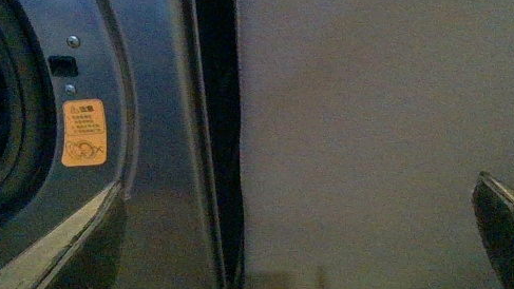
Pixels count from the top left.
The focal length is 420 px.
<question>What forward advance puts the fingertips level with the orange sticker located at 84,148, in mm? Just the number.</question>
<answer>182</answer>
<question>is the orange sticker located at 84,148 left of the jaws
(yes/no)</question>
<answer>yes</answer>
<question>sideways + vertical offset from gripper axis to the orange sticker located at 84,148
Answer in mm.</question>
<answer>141 to the left; 130 down</answer>
